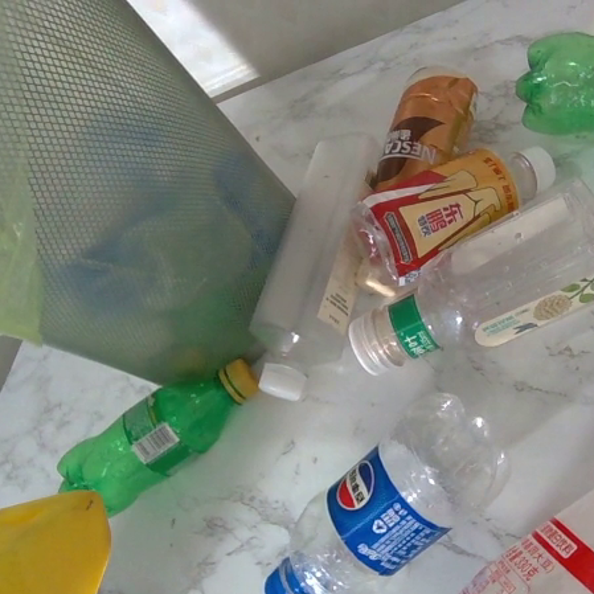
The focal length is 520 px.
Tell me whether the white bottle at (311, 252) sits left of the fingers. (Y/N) Y
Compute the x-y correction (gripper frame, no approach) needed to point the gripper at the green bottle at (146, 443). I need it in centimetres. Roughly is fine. To center the green bottle at (146, 443) on the tool axis, the gripper moves 15 cm to the left and 16 cm down.
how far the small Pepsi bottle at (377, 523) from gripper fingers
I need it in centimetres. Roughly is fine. The gap is 18 cm.
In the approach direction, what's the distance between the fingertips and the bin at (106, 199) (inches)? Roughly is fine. 8 in along the approach axis.
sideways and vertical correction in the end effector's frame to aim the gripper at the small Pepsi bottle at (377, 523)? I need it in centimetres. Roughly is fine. You'd move 1 cm to the right and 13 cm down.
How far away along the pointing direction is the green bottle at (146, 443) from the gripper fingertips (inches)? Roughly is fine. Close to 9 in.
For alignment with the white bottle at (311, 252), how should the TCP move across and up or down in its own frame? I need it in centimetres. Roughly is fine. The sideways and vertical offset from the gripper's axis to the white bottle at (311, 252) is 4 cm to the left and 4 cm down.
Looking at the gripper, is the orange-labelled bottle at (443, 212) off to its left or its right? Right, that's it.
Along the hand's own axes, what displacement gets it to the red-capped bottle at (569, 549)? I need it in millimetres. In the gripper frame, the offset from the fingertips to the red-capped bottle at (569, 549) is 89 mm to the right, 108 mm down and 91 mm forward.
